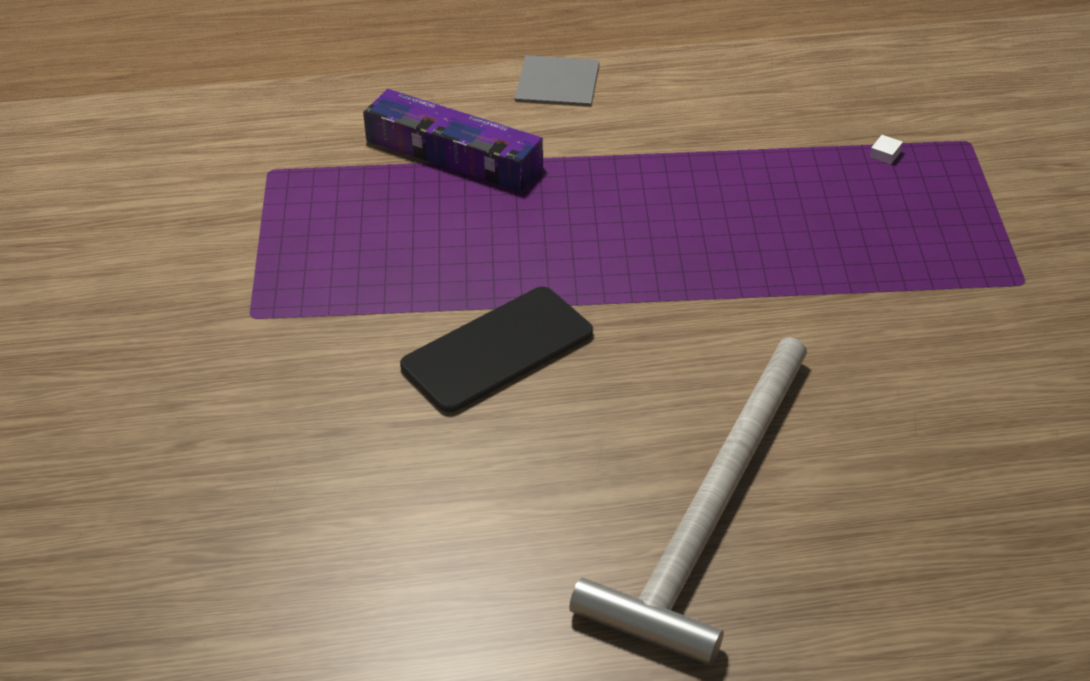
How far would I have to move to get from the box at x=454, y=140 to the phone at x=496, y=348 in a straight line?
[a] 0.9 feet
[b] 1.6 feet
a

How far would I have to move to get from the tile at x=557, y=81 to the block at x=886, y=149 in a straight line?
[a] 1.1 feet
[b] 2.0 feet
a

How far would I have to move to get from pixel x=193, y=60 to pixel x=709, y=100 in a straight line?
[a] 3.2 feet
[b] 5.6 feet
b

